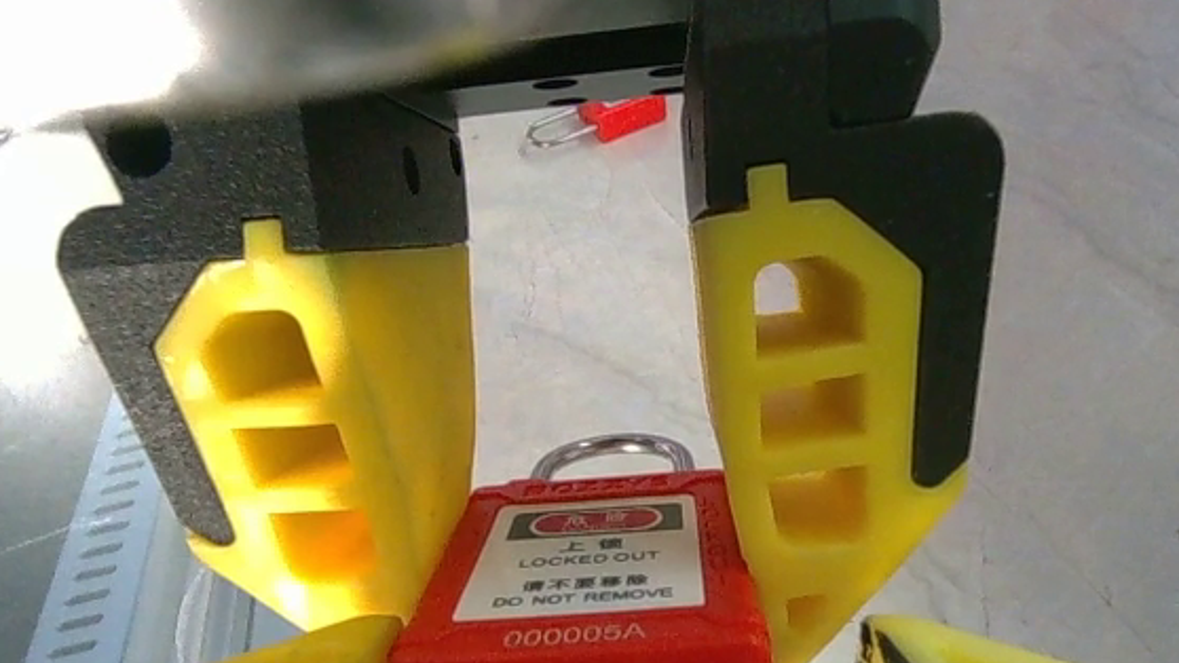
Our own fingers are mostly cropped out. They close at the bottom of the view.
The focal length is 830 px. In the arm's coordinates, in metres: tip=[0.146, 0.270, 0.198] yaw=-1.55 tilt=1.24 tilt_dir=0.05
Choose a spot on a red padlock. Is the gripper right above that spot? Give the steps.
Red padlock: at (588, 651)
Where the gripper would land: (633, 659)
Error right in the image ≈ -0.003 m
Error up in the image ≈ -0.005 m
Image right, in the arm's axes = (cos(yaw), sin(yaw)) = (cos(-1.55), sin(-1.55)) = (0.021, -1.000)
Image up, in the arm's axes = (-sin(yaw), cos(yaw)) = (1.000, 0.021)
Move = error right × image right + error up × image up = -0.003 × (0.021, -1.000) + (-0.005) × (1.000, 0.021) = (-0.005, 0.003) m
Goal = tip + move = (0.146, 0.270) + (-0.005, 0.003) = (0.141, 0.273) m
Distance to move = √((-0.005)² + 0.003²) = 0.006 m
Lined up (within 0.02 m)? 0.006 < 0.02, so yes
